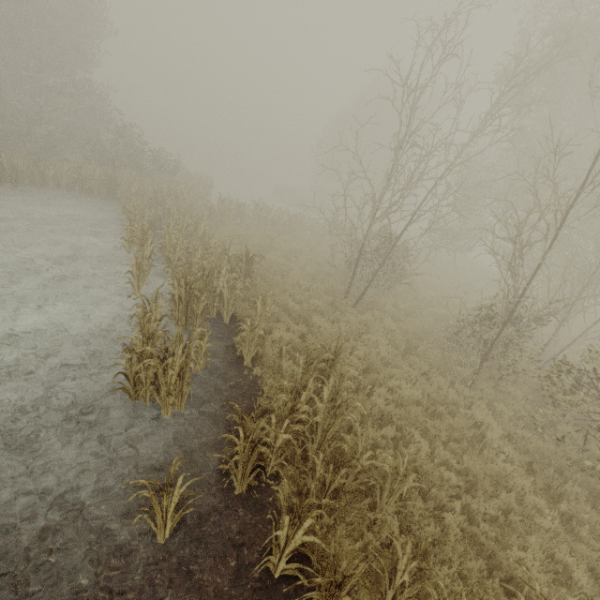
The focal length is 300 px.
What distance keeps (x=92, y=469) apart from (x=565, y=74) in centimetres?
2538

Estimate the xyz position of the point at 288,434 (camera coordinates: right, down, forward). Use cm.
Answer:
(-18, 203, 452)

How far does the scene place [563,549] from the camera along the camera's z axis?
4.89 metres

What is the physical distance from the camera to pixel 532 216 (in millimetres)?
18219

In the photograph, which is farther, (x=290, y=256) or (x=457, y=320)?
(x=290, y=256)

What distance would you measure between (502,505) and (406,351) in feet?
18.1

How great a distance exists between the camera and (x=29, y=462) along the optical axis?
459 centimetres

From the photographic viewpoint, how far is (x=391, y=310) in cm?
1269

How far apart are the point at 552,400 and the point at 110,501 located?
10.8 metres

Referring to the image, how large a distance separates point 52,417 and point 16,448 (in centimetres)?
66

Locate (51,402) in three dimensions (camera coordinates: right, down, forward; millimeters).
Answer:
(-4644, 1915, 5598)

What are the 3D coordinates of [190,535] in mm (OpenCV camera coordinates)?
(-1522, 3285, 4180)

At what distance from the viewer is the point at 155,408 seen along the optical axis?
5984mm

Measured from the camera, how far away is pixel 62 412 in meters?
5.47

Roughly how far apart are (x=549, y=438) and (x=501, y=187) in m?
18.7

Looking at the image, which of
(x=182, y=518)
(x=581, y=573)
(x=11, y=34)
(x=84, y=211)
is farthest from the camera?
(x=11, y=34)

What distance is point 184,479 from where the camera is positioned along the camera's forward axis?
4852 millimetres

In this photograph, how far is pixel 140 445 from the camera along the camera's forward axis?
521 cm

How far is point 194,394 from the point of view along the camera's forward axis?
6539 mm

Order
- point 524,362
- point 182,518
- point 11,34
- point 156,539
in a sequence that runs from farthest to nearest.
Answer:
point 11,34 > point 524,362 > point 182,518 > point 156,539

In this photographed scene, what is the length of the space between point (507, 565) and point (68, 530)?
6.26 m

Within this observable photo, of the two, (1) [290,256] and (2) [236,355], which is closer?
(2) [236,355]

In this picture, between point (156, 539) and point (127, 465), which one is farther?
point (127, 465)
